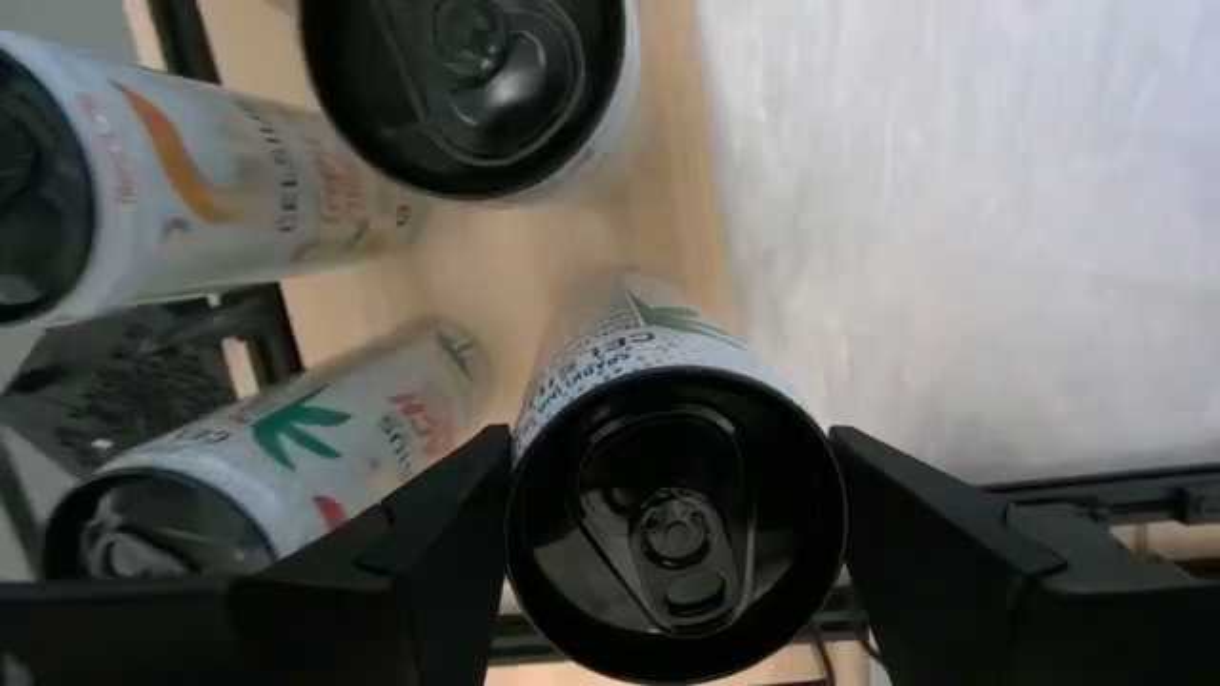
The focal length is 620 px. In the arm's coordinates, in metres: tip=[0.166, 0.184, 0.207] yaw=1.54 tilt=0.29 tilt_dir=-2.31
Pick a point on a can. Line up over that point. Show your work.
Can: at (671, 500)
Spot straight below the gripper: (672, 456)
Error right in the picture ≈ 0.003 m
Error up in the picture ≈ 0.002 m
Picture right, in the arm's axes = (cos(yaw), sin(yaw)) = (cos(1.54), sin(1.54)) = (0.031, 1.000)
Picture up, in the arm's axes = (-sin(yaw), cos(yaw)) = (-1.000, 0.031)
Move = error right * picture right + error up * picture up = 0.003 * (0.031, 1.000) + 0.002 * (-1.000, 0.031) = (-0.002, 0.003) m
New position = tip + move = (0.166, 0.184) + (-0.002, 0.003) = (0.164, 0.187) m
Length of the move = sqrt((-0.002)^2 + 0.003^2) = 0.004 m
Lined up to begin with (within 0.02 m)? 0.004 < 0.02, so yes
